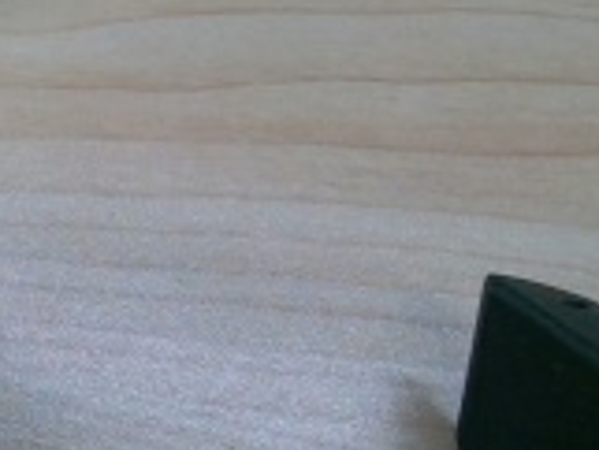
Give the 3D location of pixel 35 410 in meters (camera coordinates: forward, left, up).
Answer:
(0.100, 0.034, -0.024)

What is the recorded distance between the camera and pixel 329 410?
0.357 ft

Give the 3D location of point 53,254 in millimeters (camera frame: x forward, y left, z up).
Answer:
(113, 35, -4)

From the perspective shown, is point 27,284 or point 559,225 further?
point 559,225

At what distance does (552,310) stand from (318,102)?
62 mm

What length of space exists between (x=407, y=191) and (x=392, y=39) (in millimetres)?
32

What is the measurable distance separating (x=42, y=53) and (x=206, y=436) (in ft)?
0.232

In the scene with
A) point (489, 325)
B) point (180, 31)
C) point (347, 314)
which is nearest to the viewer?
point (489, 325)

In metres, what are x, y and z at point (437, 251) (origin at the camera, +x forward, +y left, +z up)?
(0.126, -0.019, -0.004)

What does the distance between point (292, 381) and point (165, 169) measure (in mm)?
38

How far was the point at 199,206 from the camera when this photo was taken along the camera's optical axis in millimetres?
122

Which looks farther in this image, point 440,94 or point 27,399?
point 440,94

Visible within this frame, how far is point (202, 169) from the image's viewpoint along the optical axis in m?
0.126

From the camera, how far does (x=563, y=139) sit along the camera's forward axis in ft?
0.470

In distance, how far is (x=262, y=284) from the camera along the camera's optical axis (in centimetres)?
11.7

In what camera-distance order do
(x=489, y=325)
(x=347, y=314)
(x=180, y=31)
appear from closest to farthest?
(x=489, y=325), (x=347, y=314), (x=180, y=31)

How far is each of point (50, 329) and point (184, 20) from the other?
0.206ft

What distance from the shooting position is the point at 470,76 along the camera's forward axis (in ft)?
0.484

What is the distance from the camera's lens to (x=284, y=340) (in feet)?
0.371

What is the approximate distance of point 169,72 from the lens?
135mm

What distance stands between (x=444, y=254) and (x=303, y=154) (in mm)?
26

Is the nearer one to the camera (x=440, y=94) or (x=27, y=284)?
(x=27, y=284)

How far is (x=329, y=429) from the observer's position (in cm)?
10.7
